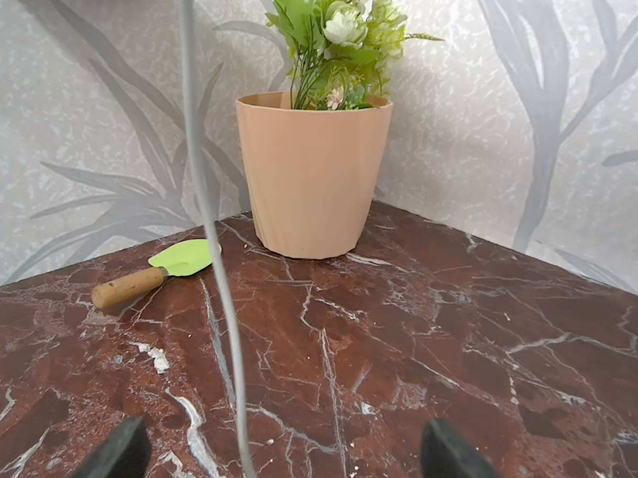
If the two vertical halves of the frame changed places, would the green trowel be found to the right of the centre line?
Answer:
yes
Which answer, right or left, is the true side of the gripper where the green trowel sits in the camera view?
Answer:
left
